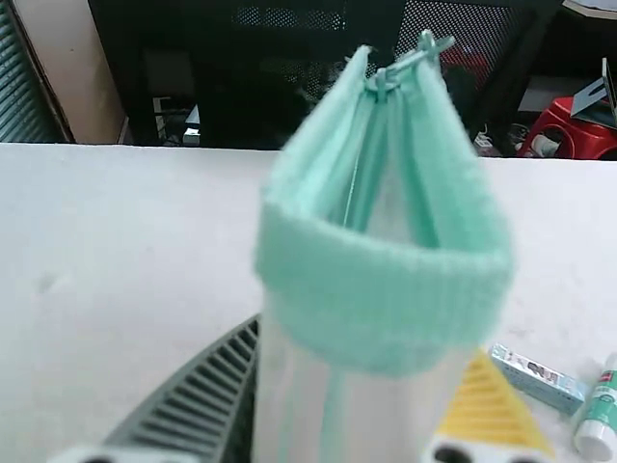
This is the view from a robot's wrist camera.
Question: Tell me the distance between the camera and the small boxed eraser at <535, 379>.
Answer: ~270 millimetres

Question: How far should the jaws open to grab the small boxed eraser at <535, 379>?
Answer: ~20 millimetres

Question: distance the small boxed eraser at <535, 379> and the glue stick at <598, 418>
Answer: ~37 millimetres

